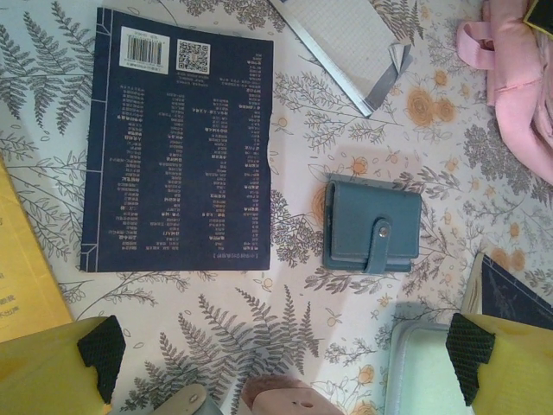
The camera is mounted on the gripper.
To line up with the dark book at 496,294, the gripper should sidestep right.
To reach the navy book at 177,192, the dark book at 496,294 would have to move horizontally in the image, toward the left.
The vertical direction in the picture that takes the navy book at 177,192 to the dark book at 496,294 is down.
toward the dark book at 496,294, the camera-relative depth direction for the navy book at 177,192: farther
